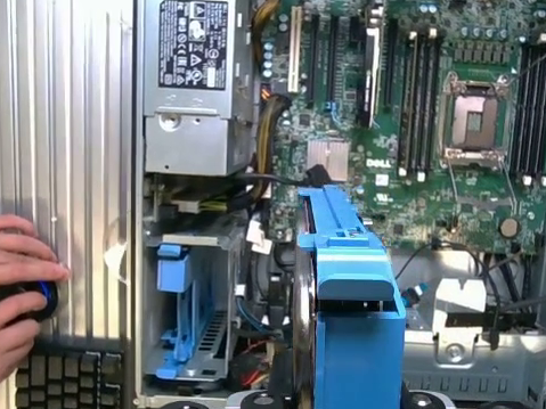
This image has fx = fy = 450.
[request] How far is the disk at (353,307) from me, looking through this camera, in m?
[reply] 0.094 m.
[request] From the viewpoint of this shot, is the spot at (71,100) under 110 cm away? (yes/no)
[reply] Yes.
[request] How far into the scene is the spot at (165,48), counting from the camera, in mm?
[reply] 336 mm.
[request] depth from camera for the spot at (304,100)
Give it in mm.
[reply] 481 mm.
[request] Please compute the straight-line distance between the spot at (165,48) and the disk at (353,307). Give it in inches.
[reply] 11.6 in.
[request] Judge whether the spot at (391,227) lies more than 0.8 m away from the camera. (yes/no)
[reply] No.
